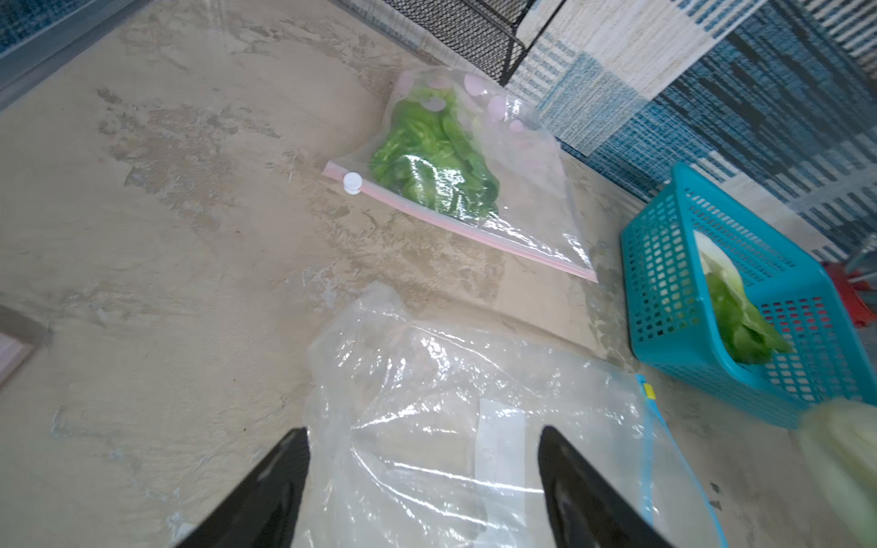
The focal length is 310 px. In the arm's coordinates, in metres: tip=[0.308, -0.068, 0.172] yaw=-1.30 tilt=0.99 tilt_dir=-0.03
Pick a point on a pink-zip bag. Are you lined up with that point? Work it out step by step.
Pink-zip bag: at (461, 160)
Where the gripper would land if it went straight down: (334, 433)
Error right in the image: about 0.068 m
Error up in the image: about 0.197 m
Image right, in the arm's axes = (cos(yaw), sin(yaw)) = (cos(-1.30), sin(-1.30)) = (0.267, -0.964)
Image up, in the arm's axes = (-sin(yaw), cos(yaw)) = (0.964, 0.267)
Move = error right * image right + error up * image up = 0.068 * (0.267, -0.964) + 0.197 * (0.964, 0.267) = (0.208, -0.013) m
New position = tip + move = (0.308, -0.068) + (0.208, -0.013) = (0.516, -0.081) m
Distance to move = sqrt(0.208^2 + (-0.013)^2) = 0.208 m
Lined up (within 0.02 m)? 0.208 >= 0.02, so no
